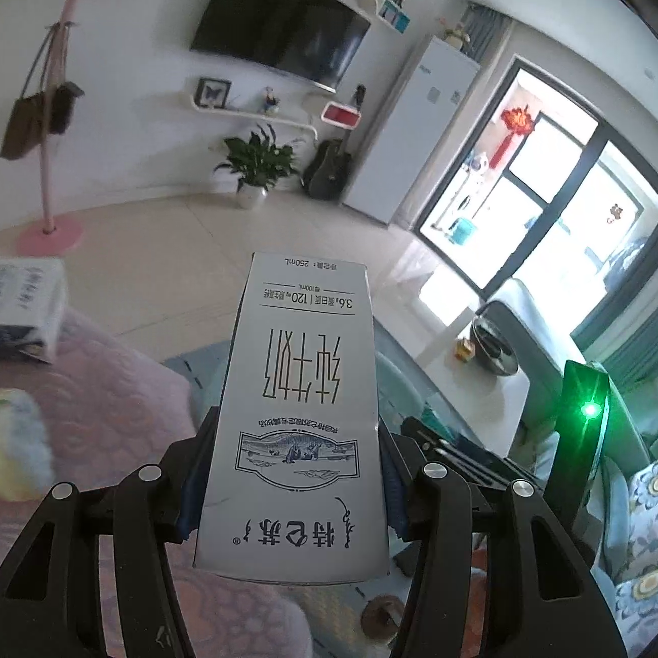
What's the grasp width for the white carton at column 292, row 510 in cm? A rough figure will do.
around 5 cm
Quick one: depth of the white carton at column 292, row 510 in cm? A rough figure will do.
around 8 cm
